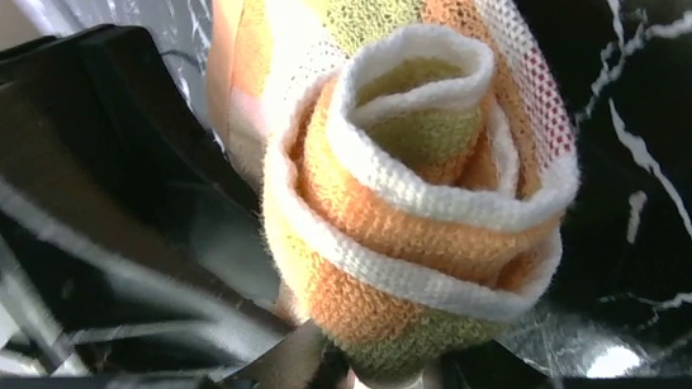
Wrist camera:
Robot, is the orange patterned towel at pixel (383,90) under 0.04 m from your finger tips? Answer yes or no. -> no
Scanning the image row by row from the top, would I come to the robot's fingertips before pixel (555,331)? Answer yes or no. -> yes
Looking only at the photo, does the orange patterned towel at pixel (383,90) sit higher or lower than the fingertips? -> higher
